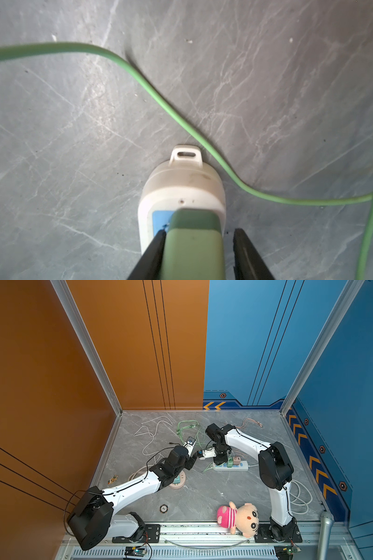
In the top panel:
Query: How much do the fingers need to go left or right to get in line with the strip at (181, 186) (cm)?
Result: 1 centimetre left.
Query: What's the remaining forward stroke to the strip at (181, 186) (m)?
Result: 0.01 metres.
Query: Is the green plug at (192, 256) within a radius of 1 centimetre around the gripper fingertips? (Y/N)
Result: N.
